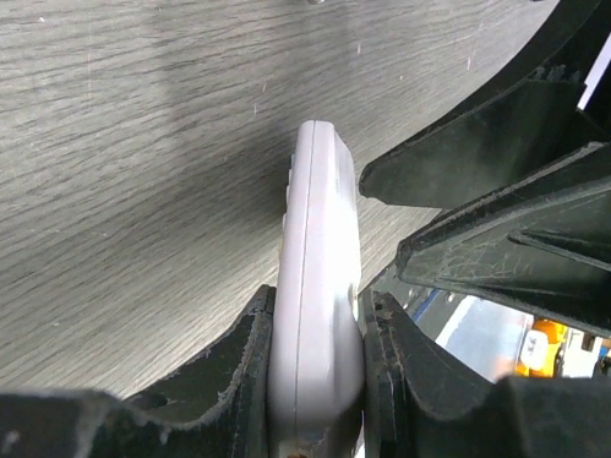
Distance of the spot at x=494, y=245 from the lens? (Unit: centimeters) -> About 16.1 cm.
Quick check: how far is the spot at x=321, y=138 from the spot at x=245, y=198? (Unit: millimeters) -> About 36 mm.
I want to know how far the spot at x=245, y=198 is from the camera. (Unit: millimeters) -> About 196 mm.
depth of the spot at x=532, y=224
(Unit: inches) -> About 6.2 in.
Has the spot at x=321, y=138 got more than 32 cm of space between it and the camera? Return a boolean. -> False
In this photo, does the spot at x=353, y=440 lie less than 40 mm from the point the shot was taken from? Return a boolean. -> False
